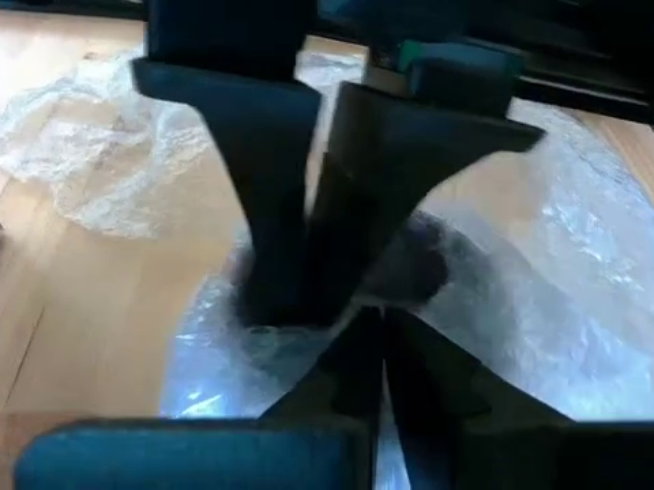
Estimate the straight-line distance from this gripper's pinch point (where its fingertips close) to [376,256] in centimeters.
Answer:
1.8

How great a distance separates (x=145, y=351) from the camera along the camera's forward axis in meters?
0.206

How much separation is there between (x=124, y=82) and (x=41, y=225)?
132mm

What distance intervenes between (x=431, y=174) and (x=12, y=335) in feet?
0.673

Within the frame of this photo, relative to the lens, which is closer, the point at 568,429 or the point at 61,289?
the point at 568,429

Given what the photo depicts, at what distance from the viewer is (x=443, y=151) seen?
9.3 cm

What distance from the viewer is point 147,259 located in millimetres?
235

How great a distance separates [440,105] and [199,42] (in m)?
0.049

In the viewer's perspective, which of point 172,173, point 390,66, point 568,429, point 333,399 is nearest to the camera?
point 568,429

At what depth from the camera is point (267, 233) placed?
10.2 centimetres

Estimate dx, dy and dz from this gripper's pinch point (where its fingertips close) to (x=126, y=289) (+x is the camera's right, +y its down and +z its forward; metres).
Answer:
(-0.114, 0.002, 0.114)

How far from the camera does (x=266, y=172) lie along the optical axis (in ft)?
0.299

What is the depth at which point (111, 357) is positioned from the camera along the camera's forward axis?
0.202 metres

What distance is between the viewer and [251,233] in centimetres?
10.2

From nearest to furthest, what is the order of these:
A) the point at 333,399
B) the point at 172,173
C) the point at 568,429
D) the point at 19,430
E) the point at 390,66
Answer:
the point at 568,429, the point at 333,399, the point at 390,66, the point at 19,430, the point at 172,173

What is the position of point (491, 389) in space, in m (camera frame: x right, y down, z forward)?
(0.024, 0.022, 0.064)

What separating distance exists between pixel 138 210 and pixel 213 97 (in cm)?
19.4

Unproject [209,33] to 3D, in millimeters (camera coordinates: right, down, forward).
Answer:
(-20, -37, 77)

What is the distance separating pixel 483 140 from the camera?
93 millimetres

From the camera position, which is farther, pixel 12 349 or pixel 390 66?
pixel 12 349

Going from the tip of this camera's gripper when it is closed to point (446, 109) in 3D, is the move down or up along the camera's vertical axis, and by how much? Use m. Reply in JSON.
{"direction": "up", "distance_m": 0.048}

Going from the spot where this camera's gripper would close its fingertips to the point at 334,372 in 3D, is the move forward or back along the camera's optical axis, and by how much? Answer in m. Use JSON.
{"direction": "back", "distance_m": 0.039}

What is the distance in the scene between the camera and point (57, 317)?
0.211m

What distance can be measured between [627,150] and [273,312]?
349 mm

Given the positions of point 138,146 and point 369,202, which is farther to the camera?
point 138,146

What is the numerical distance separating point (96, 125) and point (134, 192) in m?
0.066

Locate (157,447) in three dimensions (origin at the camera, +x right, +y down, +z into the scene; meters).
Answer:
(-0.013, 0.016, 0.035)
